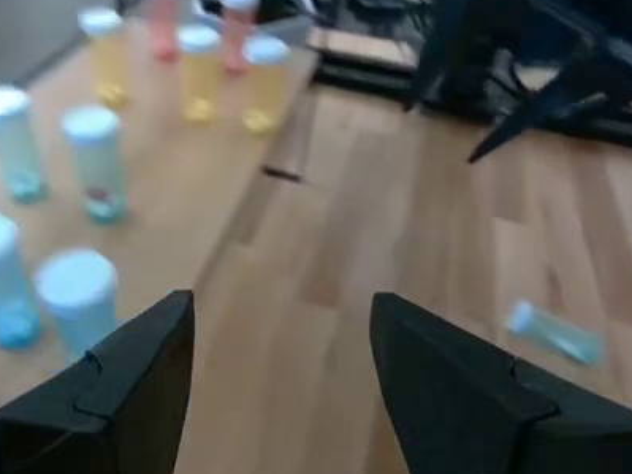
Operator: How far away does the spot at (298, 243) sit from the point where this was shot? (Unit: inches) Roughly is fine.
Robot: around 19 in
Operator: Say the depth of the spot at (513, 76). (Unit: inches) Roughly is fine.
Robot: around 27 in
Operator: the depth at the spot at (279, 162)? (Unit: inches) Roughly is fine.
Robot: around 23 in
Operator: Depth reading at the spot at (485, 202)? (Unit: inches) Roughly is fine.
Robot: around 23 in
